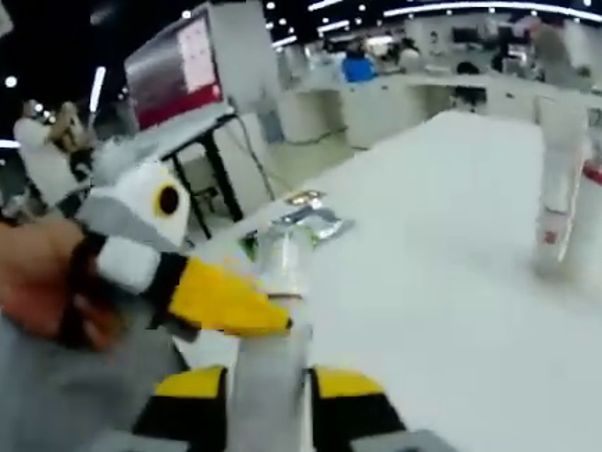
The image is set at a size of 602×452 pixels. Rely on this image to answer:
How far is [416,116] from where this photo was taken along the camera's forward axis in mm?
2528

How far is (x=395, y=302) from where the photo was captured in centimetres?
27.8

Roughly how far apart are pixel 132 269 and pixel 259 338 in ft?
0.22

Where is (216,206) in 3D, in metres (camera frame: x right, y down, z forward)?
(-0.649, -0.153, 2.172)

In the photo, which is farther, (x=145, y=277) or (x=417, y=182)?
(x=417, y=182)

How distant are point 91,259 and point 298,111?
12.170 feet

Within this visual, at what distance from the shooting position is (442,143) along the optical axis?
66.3cm

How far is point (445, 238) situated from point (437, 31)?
5.89 meters

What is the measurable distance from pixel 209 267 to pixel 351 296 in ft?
0.69

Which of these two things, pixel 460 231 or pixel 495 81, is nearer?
pixel 460 231

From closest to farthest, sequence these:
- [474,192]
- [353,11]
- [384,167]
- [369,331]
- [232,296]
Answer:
1. [232,296]
2. [369,331]
3. [474,192]
4. [384,167]
5. [353,11]

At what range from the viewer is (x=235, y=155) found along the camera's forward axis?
6.536 ft

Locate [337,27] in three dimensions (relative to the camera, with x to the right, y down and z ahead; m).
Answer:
(0.837, -4.005, 4.861)

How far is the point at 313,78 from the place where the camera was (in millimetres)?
3226

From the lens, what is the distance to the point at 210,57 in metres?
0.49

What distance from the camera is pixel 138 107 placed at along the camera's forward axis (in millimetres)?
639

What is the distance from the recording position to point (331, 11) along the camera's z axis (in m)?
4.68

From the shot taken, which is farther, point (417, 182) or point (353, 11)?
point (353, 11)

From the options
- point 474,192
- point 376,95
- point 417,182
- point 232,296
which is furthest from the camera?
point 376,95

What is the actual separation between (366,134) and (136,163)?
300.3cm

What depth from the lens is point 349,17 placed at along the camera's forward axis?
4761 millimetres

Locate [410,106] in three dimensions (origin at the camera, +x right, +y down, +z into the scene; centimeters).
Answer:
(105.1, -111.9, 244.2)

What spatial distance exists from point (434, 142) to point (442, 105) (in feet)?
8.97
